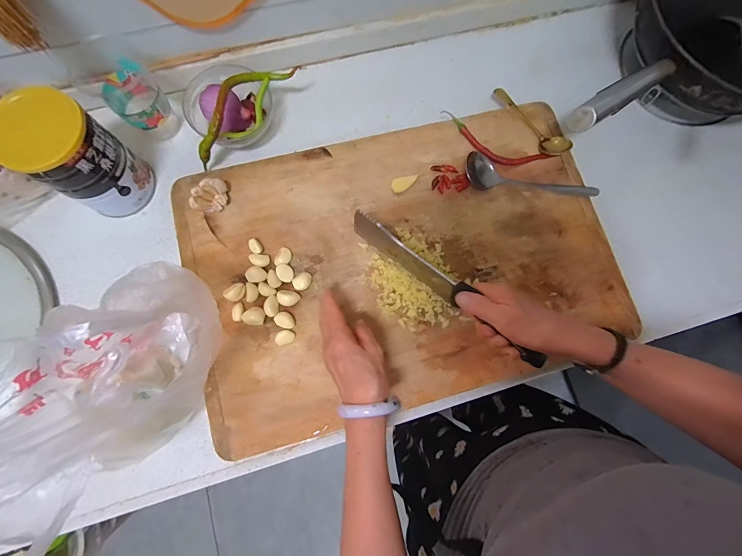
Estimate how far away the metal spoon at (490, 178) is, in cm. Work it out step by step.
Opposite edges: (466, 157), (596, 196)
Actual size parallel to the image plane ≈ 20.2 cm
Apparent size = √((596 − 466)² + (196 − 157)²) = 136 px
Focal length ≈ 330 px
Depth = focal length × actual size / apparent size = 330 × 20.2 / 136 = 49.0 cm
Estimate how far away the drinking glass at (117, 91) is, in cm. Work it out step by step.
Opposite edges: (70, 46), (177, 133)
Actual size parallel to the image plane ≈ 19.8 cm
Apparent size = √((177 − 70)² + (133 − 46)²) = 138 px
Depth = focal length × actual size / apparent size = 330 × 19.8 / 138 = 47.3 cm
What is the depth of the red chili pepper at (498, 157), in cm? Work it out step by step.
Opposite edges: (441, 111), (549, 158)
Actual size parallel to the image plane ≈ 18.1 cm
Apparent size = √((549 − 441)² + (158 − 111)²) = 118 px
Depth = focal length × actual size / apparent size = 330 × 18.1 / 118 = 50.6 cm
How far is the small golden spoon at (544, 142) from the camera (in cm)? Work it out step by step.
Opposite edges: (500, 87), (559, 154)
Actual size parallel to the image plane ≈ 13.8 cm
Apparent size = √((559 − 500)² + (154 − 87)²) = 89 px
Depth = focal length × actual size / apparent size = 330 × 13.8 / 89 = 51.2 cm
